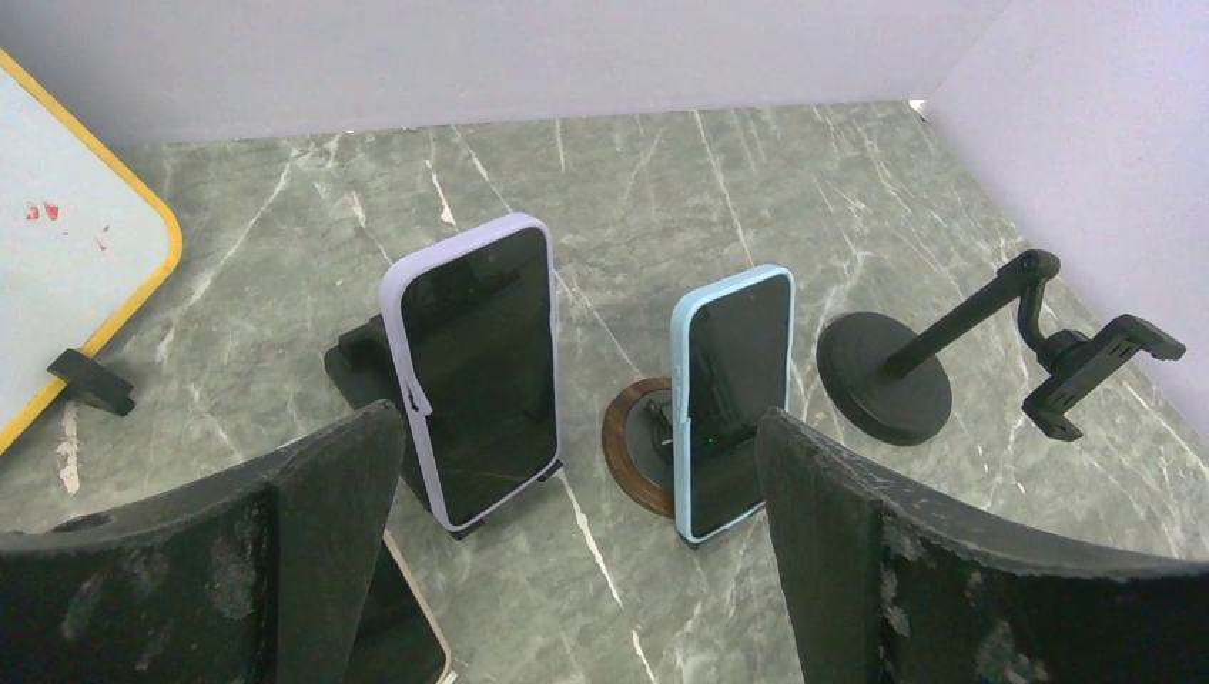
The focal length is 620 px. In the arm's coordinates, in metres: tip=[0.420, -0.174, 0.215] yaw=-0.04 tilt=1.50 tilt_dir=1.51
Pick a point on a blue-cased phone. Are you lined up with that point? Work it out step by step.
Blue-cased phone: pixel (734, 392)
Where the gripper would land, going straight down: (473, 603)
Offset right in the image ≈ 0.111 m
Offset up in the image ≈ 0.093 m
Image right, in the arm's axes = (cos(yaw), sin(yaw)) = (cos(-0.04), sin(-0.04)) = (0.999, -0.040)
Image up, in the arm's axes = (-sin(yaw), cos(yaw)) = (0.040, 0.999)
Move = offset right × image right + offset up × image up = 0.111 × (0.999, -0.040) + 0.093 × (0.040, 0.999) = (0.115, 0.088) m
Goal = tip + move = (0.420, -0.174) + (0.115, 0.088) = (0.535, -0.086) m
Length of the move = √(0.115² + 0.088²) = 0.145 m
Lined up (within 0.02 m)? 0.145 ≥ 0.02, so no
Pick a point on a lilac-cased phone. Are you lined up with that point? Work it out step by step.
Lilac-cased phone: pixel (478, 364)
Where the gripper would land, going straight down: (473, 603)
Offset right in the image ≈ -0.021 m
Offset up in the image ≈ 0.071 m
Image right, in the arm's axes = (cos(yaw), sin(yaw)) = (cos(-0.04), sin(-0.04)) = (0.999, -0.040)
Image up, in the arm's axes = (-sin(yaw), cos(yaw)) = (0.040, 0.999)
Move = offset right × image right + offset up × image up = -0.021 × (0.999, -0.040) + 0.071 × (0.040, 0.999) = (-0.018, 0.072) m
Goal = tip + move = (0.420, -0.174) + (-0.018, 0.072) = (0.402, -0.102) m
Length of the move = √((-0.018)² + 0.072²) = 0.074 m
Lined up (within 0.02 m)? 0.074 ≥ 0.02, so no
